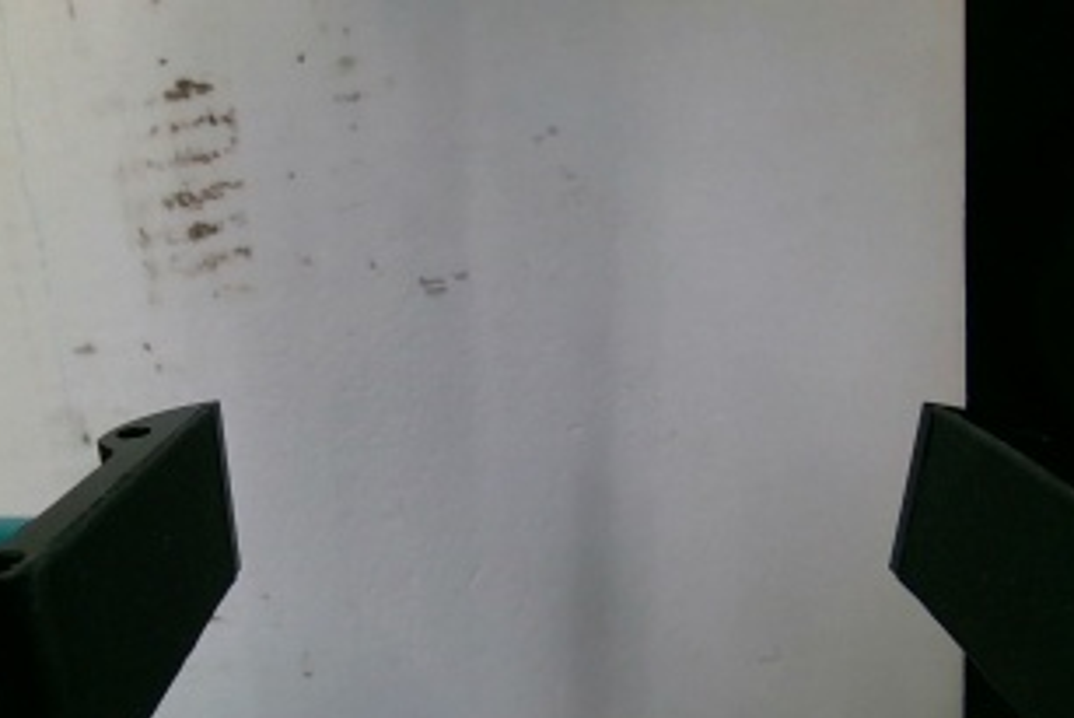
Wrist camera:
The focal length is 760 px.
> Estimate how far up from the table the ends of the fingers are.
Approx. 13.6 centimetres
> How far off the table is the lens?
Approx. 24.8 centimetres
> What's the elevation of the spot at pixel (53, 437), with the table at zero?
Approx. 0.0 centimetres
